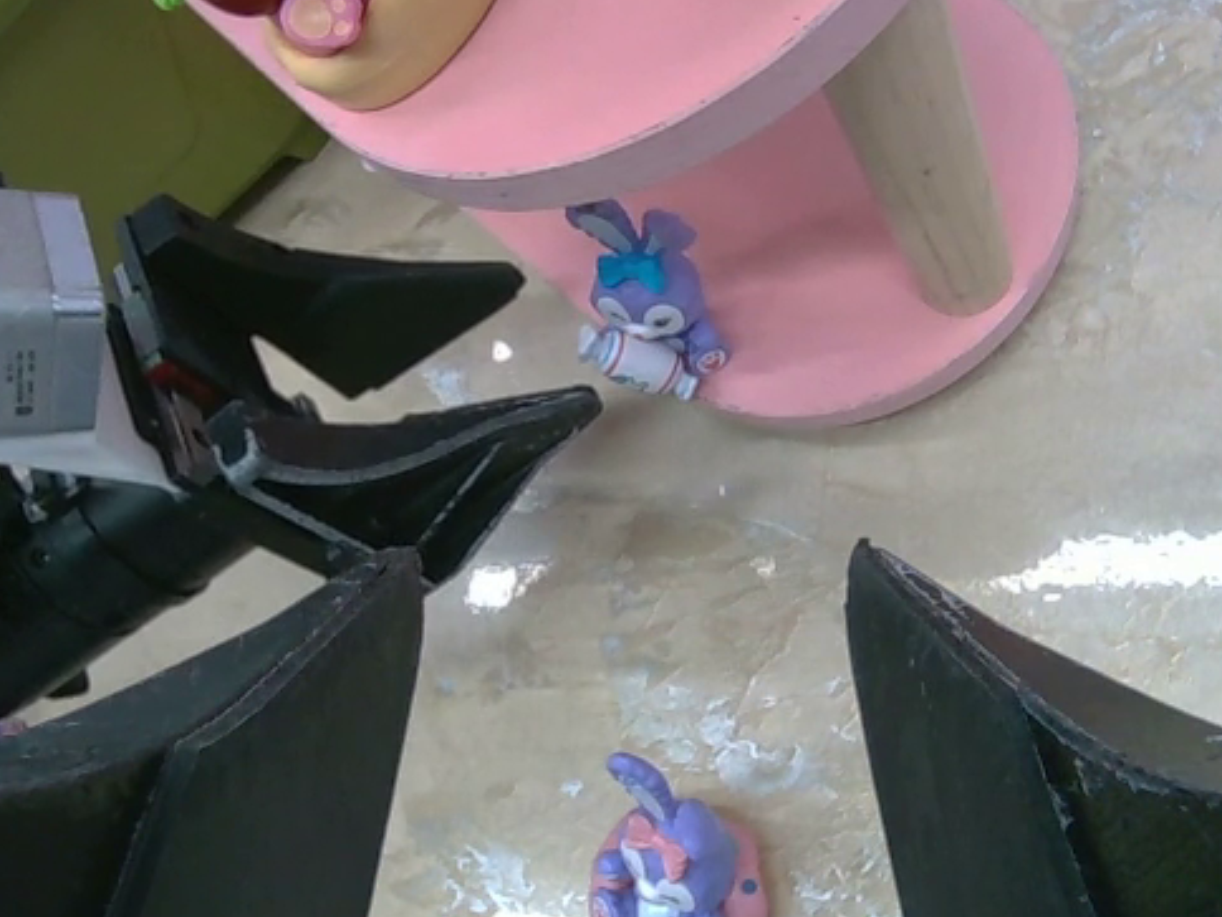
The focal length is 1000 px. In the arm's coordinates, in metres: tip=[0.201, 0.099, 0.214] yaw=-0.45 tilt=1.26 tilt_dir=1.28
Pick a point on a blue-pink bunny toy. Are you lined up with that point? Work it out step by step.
Blue-pink bunny toy: at (650, 289)
Spot straight below the gripper: (916, 698)
Offset right in the image ≈ -0.052 m
Offset up in the image ≈ 0.118 m
Image right, in the arm's axes = (cos(yaw), sin(yaw)) = (cos(-0.45), sin(-0.45)) = (0.900, -0.435)
Image up, in the arm's axes = (-sin(yaw), cos(yaw)) = (0.435, 0.900)
Move = offset right × image right + offset up × image up = -0.052 × (0.900, -0.435) + 0.118 × (0.435, 0.900) = (0.005, 0.129) m
Goal = tip + move = (0.201, 0.099) + (0.005, 0.129) = (0.206, 0.228) m
Distance to move = √(0.005² + 0.129²) = 0.129 m
Lined up (within 0.02 m)? 0.129 ≥ 0.02, so no
